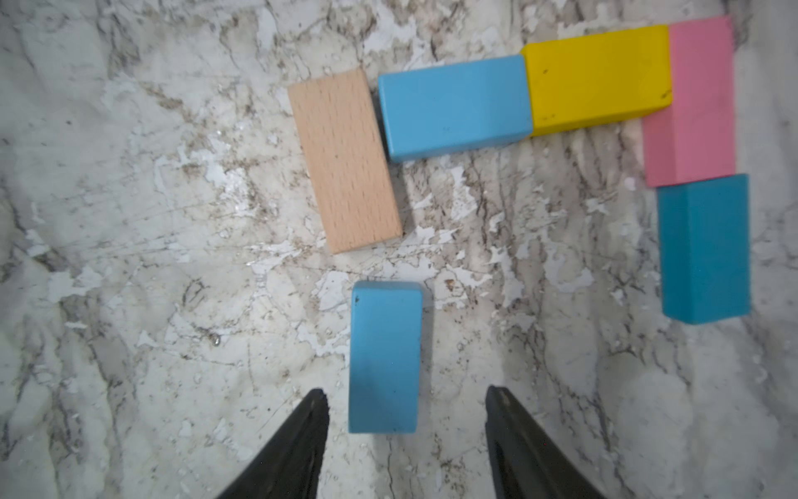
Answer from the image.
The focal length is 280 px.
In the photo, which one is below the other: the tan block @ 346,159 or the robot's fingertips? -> the robot's fingertips
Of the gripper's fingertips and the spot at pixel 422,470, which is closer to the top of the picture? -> the gripper's fingertips
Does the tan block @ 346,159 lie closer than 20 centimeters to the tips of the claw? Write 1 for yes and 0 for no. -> 1
